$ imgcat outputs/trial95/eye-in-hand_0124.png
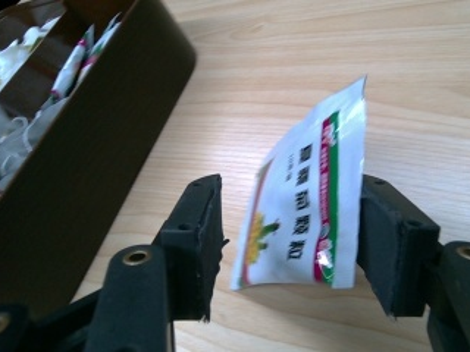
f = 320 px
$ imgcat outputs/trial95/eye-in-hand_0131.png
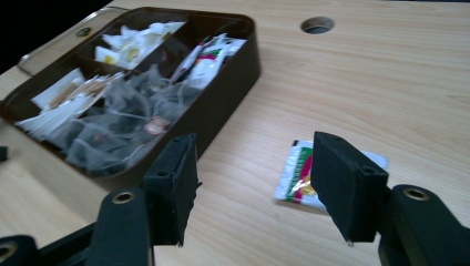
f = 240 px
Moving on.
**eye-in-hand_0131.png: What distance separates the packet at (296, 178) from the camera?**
The distance between the lens and the packet at (296, 178) is 8.7 in.

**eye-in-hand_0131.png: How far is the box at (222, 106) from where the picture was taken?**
The box at (222, 106) sits 10.3 in from the camera.

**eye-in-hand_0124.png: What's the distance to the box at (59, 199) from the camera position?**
The camera is separated from the box at (59, 199) by 7.1 in.

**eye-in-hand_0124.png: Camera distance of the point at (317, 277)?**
Measured from the camera, the point at (317, 277) is 3.8 in away.

